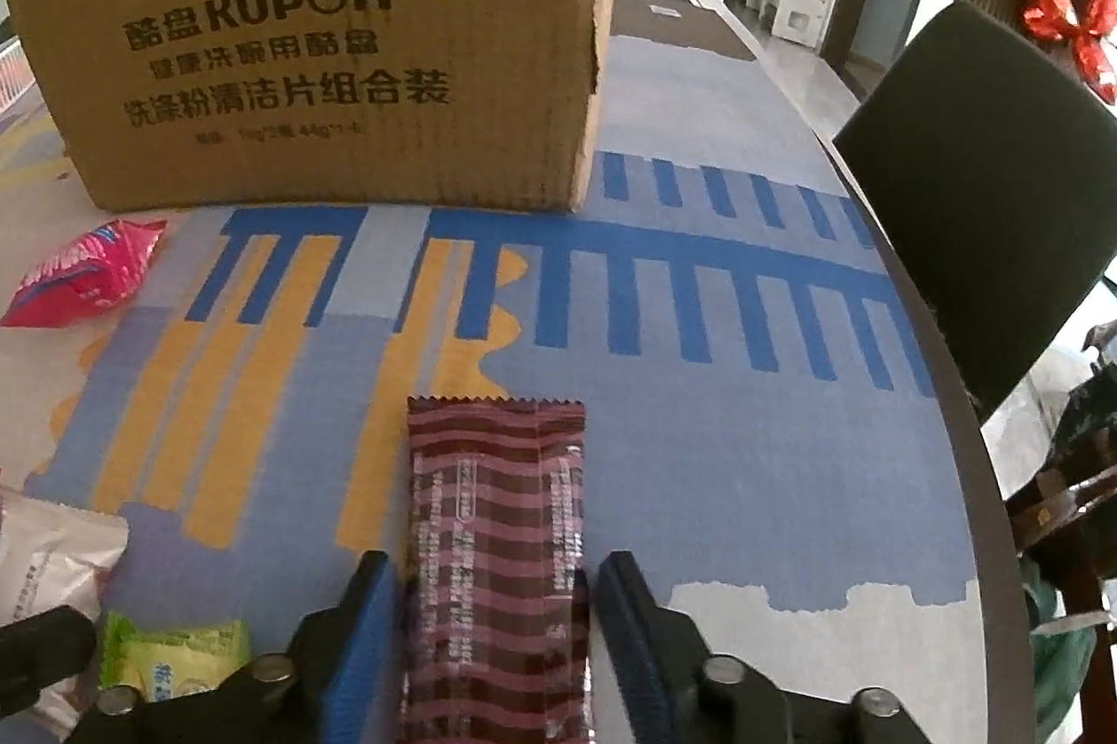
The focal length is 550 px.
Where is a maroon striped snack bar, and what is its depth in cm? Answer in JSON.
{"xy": [496, 602], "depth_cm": 11.5}
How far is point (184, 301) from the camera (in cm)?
17.4
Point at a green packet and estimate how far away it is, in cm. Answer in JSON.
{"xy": [170, 661], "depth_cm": 9.9}
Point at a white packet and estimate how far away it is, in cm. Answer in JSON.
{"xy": [57, 553], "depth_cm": 10.4}
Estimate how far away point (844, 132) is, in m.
0.540
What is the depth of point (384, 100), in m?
0.155
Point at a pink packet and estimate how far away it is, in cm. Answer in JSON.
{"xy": [97, 273], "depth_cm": 14.0}
